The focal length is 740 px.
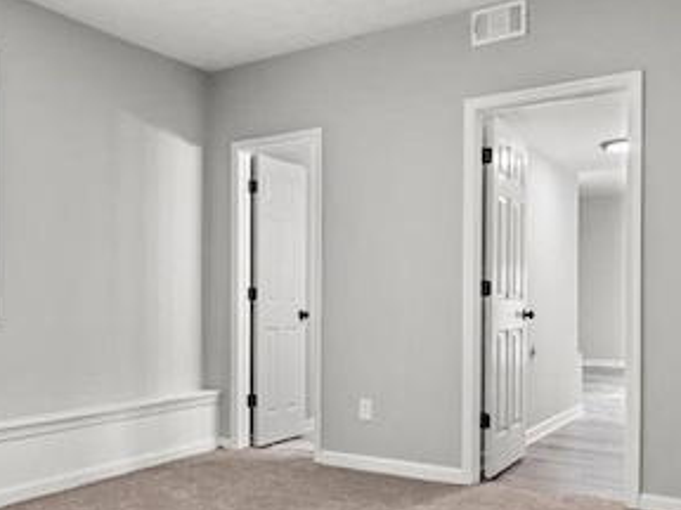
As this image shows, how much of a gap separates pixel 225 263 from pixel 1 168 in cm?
166

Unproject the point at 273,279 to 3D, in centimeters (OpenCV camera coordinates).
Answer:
(-49, 19, 525)

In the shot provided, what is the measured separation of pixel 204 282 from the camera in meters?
5.03

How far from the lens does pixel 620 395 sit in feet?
26.5

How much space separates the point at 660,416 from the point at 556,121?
2609 millimetres

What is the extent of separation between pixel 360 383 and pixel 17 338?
1927 mm

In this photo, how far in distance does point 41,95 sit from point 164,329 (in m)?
1.57

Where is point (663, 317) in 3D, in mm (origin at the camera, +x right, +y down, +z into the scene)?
(1499, 302, 3501)

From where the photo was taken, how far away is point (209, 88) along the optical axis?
5128mm

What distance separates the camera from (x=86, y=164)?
4168 millimetres

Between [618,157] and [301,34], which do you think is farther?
[618,157]

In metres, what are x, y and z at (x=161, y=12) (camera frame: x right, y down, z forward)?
(-0.98, -1.31, 4.09)

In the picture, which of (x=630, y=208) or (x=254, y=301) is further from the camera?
(x=254, y=301)

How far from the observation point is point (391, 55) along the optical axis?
438 centimetres

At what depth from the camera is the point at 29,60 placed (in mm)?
3892

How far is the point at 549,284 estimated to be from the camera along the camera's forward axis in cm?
626

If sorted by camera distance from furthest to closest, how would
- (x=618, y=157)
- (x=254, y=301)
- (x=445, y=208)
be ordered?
(x=618, y=157), (x=254, y=301), (x=445, y=208)

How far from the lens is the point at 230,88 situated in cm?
503

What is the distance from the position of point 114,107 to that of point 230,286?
1358 millimetres

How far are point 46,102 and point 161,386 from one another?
1824 millimetres

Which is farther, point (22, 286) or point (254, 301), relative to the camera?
point (254, 301)

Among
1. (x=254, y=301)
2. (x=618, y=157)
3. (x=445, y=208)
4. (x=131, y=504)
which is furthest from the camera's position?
(x=618, y=157)

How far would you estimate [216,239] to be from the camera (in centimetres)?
501
